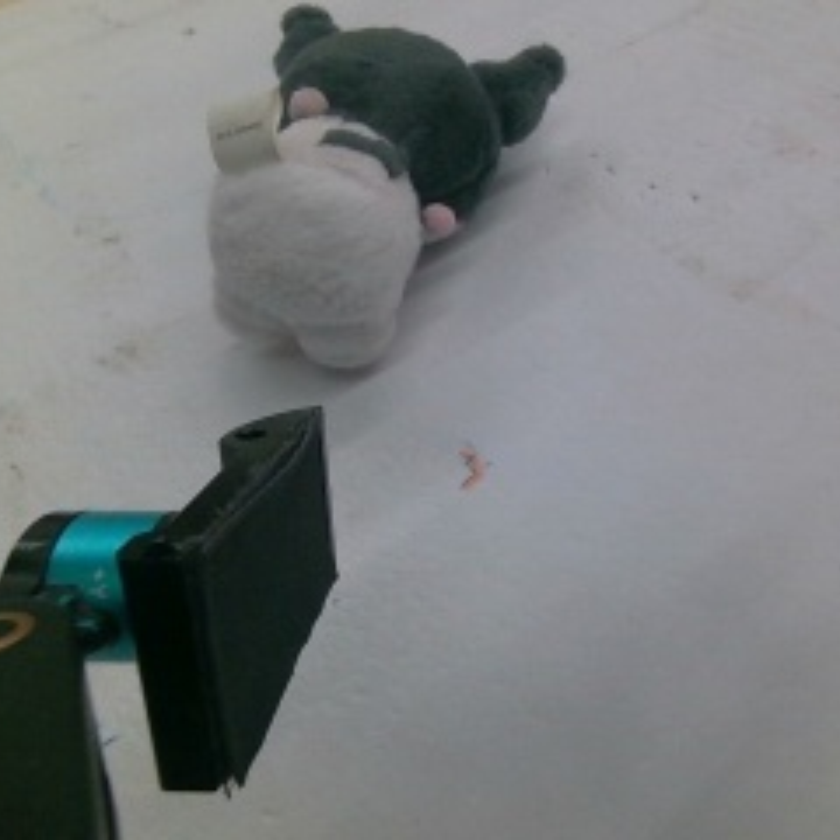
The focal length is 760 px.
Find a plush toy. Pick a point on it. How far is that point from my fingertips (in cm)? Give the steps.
Where the fingertips would meet: pixel (583, 470), depth: about 11.4 cm
Plush toy: pixel (355, 152), depth: about 17.3 cm
Ahead = object depth - fingertip depth = 17.3 - 11.4 = 5.9 cm
Right of the fingertips: about -4.7 cm
Down from the fingertips: about -6.9 cm
Distance = sqrt(ahead^2 + right^2 + down^2) = sqrt(5.9^2 + (-4.7)^2 + (-6.9)^2) = 10.2 cm
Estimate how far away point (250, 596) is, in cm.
7.7
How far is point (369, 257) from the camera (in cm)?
16.9
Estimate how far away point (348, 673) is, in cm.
15.2
